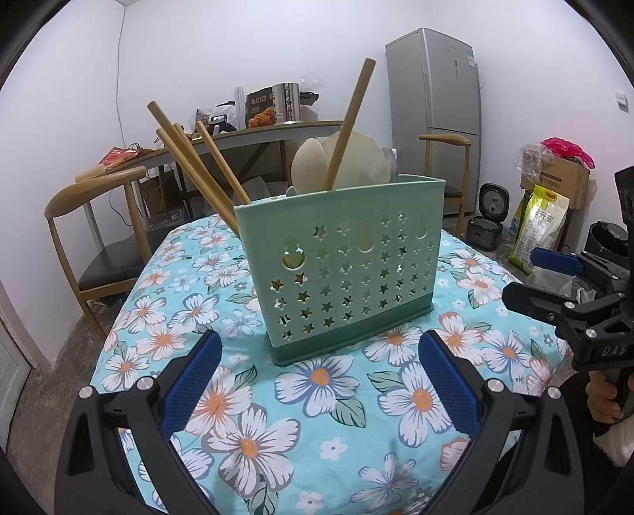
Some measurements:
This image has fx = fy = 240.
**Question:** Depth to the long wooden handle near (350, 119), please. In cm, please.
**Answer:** 12.7 centimetres.

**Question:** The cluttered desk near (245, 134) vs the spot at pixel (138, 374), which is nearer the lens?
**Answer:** The spot at pixel (138, 374) is in front.

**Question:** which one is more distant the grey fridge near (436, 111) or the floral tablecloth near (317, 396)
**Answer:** It would be the grey fridge.

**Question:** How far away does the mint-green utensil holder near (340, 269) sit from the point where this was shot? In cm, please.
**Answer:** I'd say 18.5 centimetres.

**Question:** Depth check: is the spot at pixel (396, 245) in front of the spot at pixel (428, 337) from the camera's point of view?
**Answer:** no

